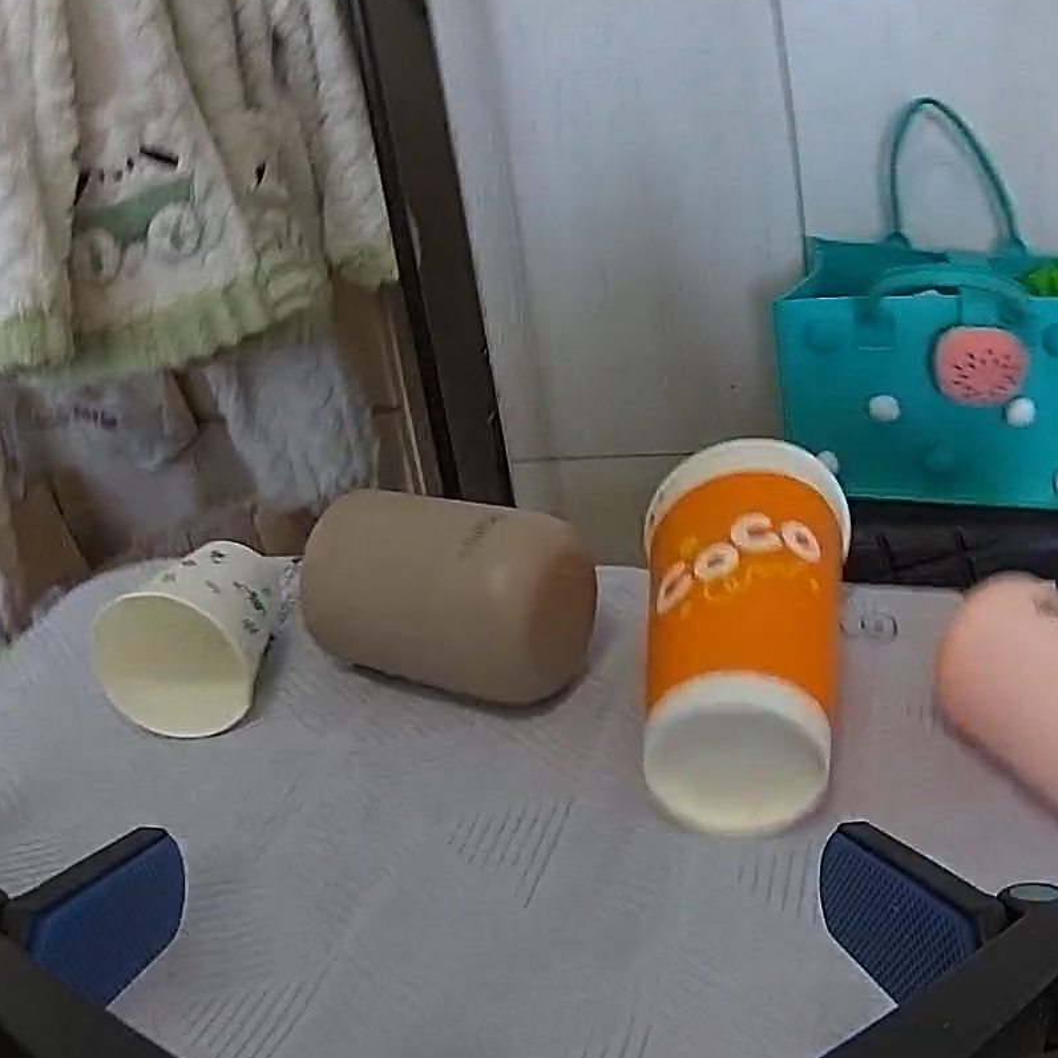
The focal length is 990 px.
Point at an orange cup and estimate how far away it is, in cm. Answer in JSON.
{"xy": [738, 649], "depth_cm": 29.2}
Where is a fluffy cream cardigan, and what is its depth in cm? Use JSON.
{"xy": [89, 138], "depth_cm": 68.5}
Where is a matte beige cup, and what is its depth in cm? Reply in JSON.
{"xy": [448, 617], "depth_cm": 35.8}
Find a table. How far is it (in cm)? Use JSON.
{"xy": [459, 881], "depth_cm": 30.5}
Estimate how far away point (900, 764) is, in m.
0.32
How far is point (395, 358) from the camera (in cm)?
122.8
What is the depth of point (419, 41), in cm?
112.0
